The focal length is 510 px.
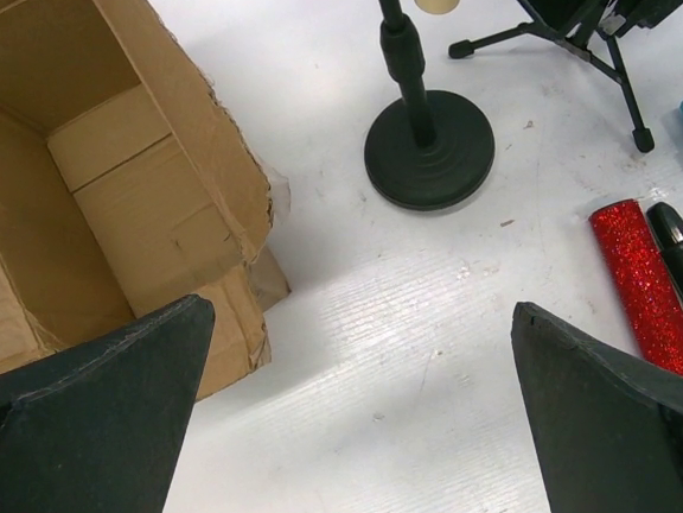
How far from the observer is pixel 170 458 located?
0.127 metres

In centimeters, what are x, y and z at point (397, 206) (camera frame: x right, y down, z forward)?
(4.9, -4.4, 44.2)

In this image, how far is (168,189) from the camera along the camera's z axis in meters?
0.466

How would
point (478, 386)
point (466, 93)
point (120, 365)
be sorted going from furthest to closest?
point (466, 93) → point (478, 386) → point (120, 365)

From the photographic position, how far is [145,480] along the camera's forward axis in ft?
0.372

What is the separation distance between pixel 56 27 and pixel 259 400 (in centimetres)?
32.3

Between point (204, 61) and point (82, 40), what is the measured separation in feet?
0.359

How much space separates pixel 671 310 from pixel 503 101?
0.734ft

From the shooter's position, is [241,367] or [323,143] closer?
[241,367]

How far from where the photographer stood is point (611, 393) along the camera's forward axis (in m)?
0.082

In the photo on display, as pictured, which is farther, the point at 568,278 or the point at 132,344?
the point at 568,278

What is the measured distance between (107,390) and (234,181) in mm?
204

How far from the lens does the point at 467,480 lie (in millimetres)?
398

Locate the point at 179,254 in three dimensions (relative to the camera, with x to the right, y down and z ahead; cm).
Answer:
(-13.9, -0.2, 45.4)

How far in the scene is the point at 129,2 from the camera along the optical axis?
0.994ft

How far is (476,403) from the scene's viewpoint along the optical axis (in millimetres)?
408

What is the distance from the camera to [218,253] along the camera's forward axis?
0.451m

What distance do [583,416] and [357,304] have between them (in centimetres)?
34.2

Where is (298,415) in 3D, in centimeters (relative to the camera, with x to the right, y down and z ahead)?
(-3.5, 12.9, 42.3)

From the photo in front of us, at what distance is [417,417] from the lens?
1.350ft

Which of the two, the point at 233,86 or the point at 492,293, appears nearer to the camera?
the point at 492,293

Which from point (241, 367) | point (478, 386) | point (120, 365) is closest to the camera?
point (120, 365)

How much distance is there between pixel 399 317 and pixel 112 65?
32.6cm
